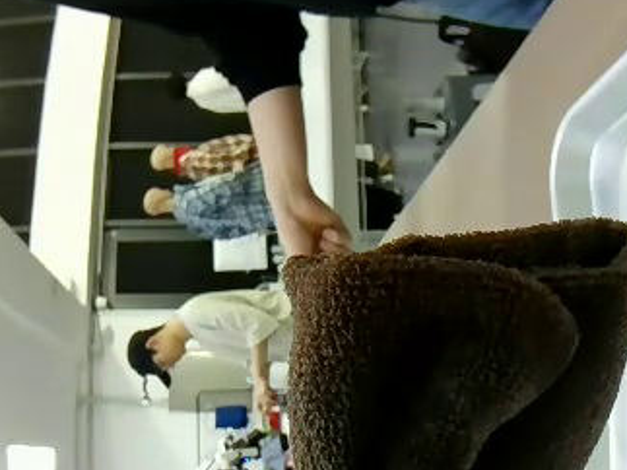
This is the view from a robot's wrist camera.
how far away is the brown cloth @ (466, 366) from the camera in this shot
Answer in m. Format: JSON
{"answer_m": 0.1}
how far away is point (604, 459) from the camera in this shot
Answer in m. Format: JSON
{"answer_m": 0.4}
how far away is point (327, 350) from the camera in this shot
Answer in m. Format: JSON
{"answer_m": 0.1}
